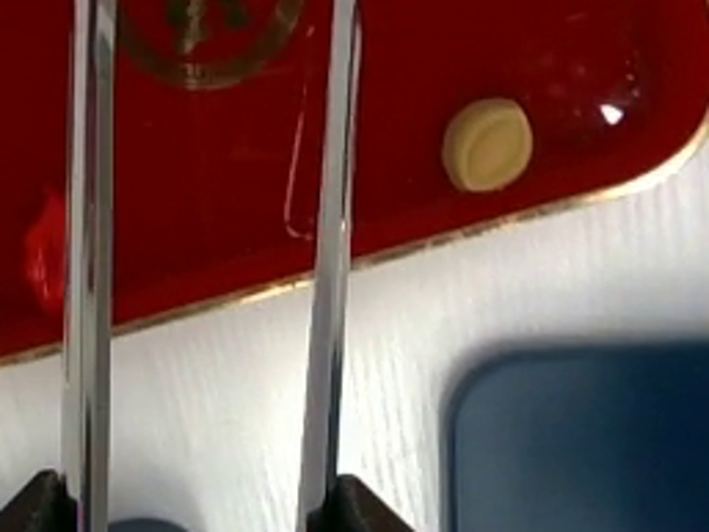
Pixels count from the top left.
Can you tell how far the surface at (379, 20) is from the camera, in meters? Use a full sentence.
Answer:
From where the picture was taken, the surface at (379, 20) is about 0.29 m away.
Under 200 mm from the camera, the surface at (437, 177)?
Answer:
No
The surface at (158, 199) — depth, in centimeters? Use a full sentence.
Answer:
Along the camera's viewing axis, the surface at (158, 199) is 29 cm out.
